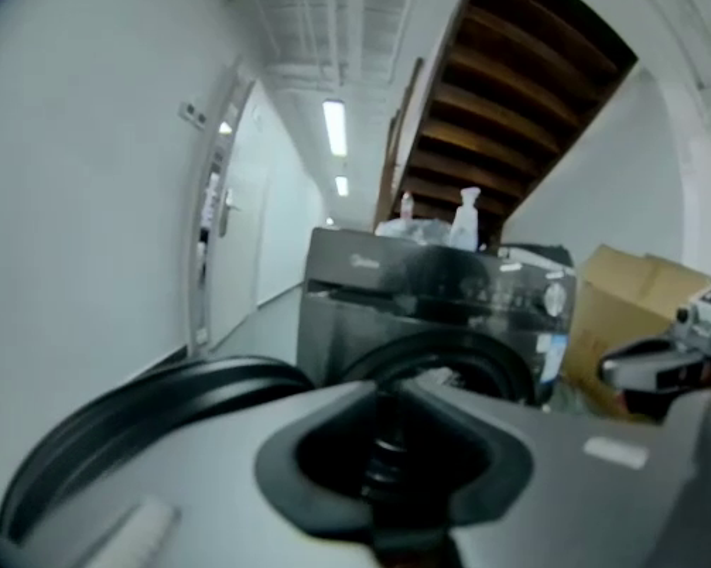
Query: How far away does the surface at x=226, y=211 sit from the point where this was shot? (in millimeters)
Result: That's 1371 mm.
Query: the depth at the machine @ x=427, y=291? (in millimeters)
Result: Approximately 340 mm.
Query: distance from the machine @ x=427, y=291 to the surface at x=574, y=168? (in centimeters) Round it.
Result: roughly 203 cm
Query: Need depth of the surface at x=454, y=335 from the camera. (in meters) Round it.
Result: 0.34 m or so.
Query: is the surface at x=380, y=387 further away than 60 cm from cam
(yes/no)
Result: no
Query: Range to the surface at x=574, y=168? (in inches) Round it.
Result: The depth is 41 in.
